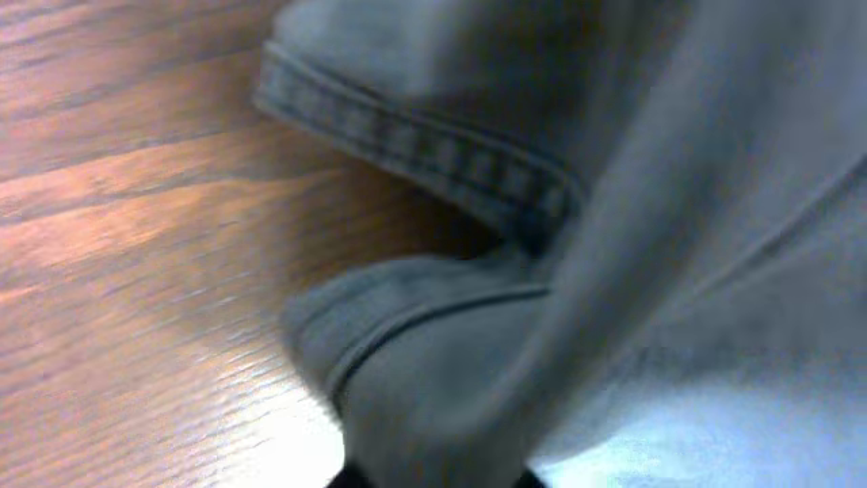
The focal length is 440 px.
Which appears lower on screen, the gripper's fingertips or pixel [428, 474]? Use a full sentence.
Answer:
In the frame, pixel [428, 474] appears lower than the gripper's fingertips.
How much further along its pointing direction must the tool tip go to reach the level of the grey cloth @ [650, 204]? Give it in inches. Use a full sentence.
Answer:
Only counting the approach direction, the grey cloth @ [650, 204] is forward of the fingertip plane by 2.8 inches.
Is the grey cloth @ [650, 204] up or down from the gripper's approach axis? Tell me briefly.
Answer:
You'd move up.
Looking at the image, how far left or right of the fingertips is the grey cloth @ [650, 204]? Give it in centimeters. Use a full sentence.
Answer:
The horizontal offset in the image from the tool tip to the grey cloth @ [650, 204] is 7.6 centimeters to the right.
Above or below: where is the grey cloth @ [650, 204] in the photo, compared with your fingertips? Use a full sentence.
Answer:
In the photo, the grey cloth @ [650, 204] is above the fingertips.
